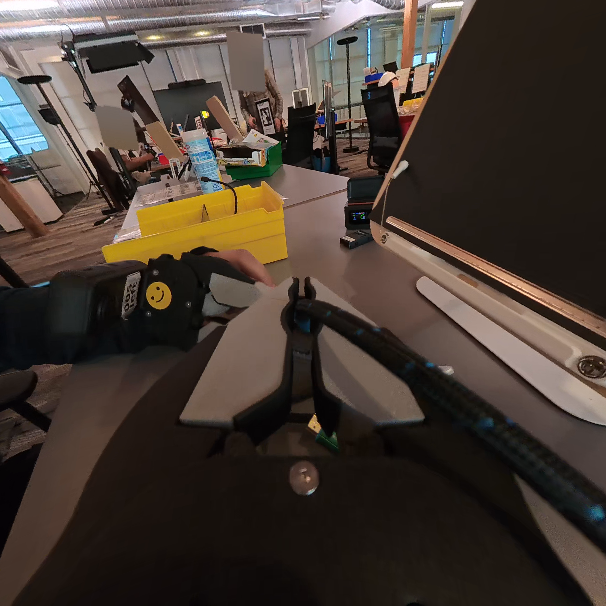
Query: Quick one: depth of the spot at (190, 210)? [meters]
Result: It's about 0.560 meters away.
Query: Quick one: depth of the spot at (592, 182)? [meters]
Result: It's about 0.152 meters away.
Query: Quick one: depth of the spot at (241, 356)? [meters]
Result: It's about 0.083 meters away.
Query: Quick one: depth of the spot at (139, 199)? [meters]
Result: It's about 1.182 meters away.
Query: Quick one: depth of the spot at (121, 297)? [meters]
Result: It's about 0.196 meters away.
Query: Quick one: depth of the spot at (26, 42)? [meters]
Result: It's about 4.494 meters away.
